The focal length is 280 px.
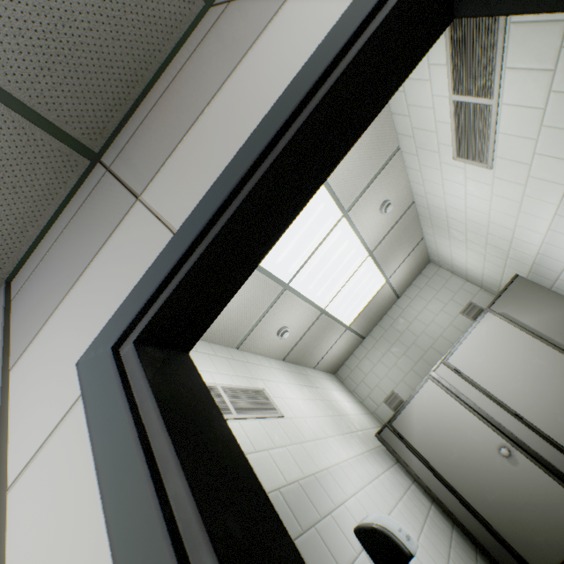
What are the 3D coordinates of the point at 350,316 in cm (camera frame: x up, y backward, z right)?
(-55, -448, 109)

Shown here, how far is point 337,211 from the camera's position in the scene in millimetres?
2926

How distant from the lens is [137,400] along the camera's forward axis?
2.25 ft

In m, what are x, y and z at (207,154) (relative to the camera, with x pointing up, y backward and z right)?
(0.42, -0.94, -0.25)

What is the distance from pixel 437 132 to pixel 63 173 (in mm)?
2772

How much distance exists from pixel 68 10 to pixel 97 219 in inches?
34.6

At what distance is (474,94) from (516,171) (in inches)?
29.3

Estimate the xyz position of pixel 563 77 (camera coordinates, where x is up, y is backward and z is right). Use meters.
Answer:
(1.09, -1.51, 1.51)

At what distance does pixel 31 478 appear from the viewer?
806 millimetres

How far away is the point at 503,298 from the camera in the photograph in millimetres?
3529

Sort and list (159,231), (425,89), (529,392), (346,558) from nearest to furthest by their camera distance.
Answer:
(159,231), (346,558), (425,89), (529,392)

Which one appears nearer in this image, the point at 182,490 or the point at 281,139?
the point at 182,490

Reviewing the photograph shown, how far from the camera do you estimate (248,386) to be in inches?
101

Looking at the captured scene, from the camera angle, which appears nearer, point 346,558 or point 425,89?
point 346,558

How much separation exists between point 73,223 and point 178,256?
3.29 ft

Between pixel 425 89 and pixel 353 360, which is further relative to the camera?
pixel 353 360

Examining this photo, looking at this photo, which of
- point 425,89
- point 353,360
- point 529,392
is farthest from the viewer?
point 353,360

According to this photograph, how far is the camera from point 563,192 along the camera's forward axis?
2.10 meters

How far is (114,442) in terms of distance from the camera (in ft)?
2.11

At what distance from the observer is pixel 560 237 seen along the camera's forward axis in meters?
2.51

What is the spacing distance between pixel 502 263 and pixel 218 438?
4142 mm

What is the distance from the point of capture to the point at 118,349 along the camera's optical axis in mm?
802

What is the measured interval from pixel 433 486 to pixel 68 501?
12.7 feet
